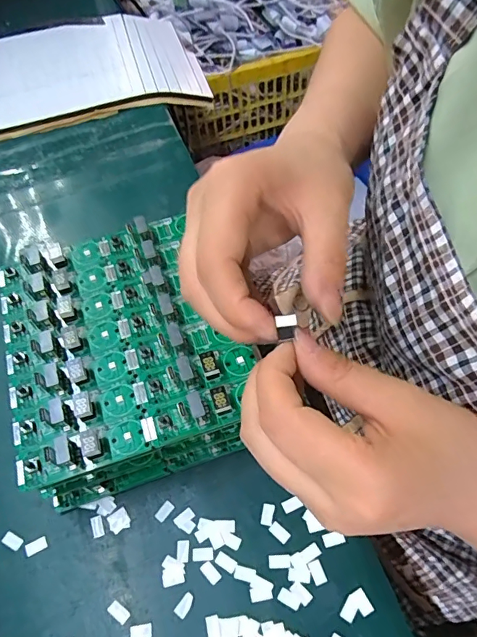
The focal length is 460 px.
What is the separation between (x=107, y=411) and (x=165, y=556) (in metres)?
0.09

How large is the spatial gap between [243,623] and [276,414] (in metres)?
0.14

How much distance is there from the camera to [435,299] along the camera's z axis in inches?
7.83

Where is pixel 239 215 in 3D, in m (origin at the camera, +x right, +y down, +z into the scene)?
(0.000, -0.040, 0.184)

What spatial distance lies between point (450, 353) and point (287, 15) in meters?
1.09

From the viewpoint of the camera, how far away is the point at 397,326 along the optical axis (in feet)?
0.73

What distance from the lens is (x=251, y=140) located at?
1.18 meters

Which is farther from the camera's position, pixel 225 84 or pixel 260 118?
pixel 260 118

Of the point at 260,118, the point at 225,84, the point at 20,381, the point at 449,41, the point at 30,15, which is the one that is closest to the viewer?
the point at 449,41

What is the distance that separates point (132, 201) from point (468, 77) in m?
0.27

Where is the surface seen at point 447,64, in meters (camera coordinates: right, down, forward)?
(0.093, -0.112, 0.208)

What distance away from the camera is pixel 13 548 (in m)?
0.25

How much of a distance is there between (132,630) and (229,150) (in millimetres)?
1113

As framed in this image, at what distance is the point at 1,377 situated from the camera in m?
0.30

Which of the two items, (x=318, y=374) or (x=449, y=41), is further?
(x=449, y=41)

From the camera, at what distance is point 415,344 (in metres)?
0.21

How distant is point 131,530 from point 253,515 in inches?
2.74

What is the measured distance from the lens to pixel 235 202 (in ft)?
0.61

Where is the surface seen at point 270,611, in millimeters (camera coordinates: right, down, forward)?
(17, 150, 224)

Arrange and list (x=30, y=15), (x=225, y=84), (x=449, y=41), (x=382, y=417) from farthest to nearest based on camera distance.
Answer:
(x=225, y=84) → (x=30, y=15) → (x=449, y=41) → (x=382, y=417)

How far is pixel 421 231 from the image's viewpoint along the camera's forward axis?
20.1 centimetres

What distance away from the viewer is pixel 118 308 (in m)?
0.28

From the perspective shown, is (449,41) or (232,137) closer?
(449,41)
